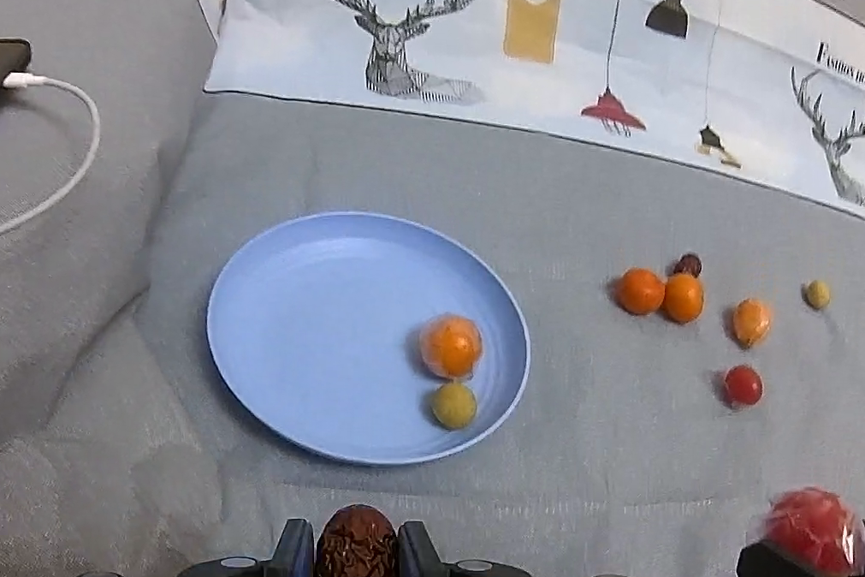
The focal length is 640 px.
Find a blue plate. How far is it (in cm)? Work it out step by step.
Location: (293, 324)
Endpoints: (207, 339), (530, 339)
Span in the image = 530 − 207 = 323 px
Actual span ≈ 19.6 cm
Distance from the camera = focal length × actual span / span in the image = 640 × 19.6 / 323 = 38.8 cm
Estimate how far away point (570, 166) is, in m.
0.55
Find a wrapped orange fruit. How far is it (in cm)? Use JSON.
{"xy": [451, 347], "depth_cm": 36.6}
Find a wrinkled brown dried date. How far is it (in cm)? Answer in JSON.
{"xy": [357, 569], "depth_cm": 13.1}
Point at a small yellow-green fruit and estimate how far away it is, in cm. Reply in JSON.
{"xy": [453, 405], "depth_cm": 35.7}
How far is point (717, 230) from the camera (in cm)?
53.0
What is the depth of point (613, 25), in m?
0.60
